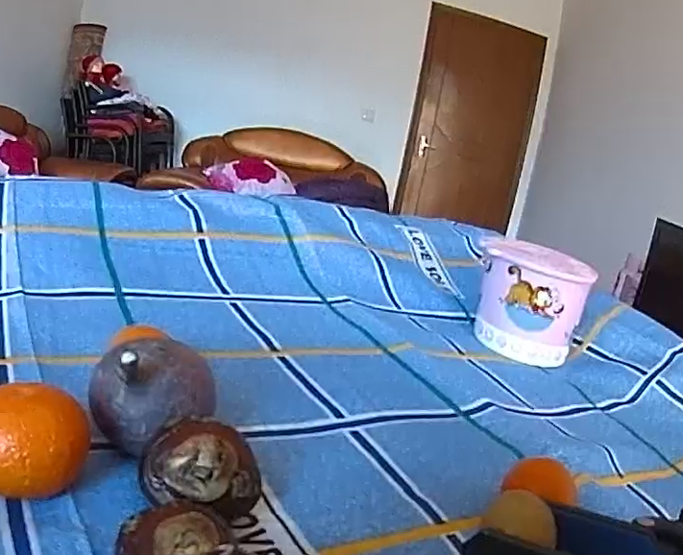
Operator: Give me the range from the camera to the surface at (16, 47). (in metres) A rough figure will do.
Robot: Around 3.29m.
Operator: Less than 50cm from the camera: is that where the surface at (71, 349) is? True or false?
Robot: True.
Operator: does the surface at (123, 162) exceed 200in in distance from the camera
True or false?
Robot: False.
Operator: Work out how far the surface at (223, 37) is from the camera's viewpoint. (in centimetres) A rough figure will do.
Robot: It's 410cm away.
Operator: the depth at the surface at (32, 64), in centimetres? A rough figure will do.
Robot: 350cm or so.
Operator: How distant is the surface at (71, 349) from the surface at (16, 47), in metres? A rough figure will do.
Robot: Just about 3.92m.
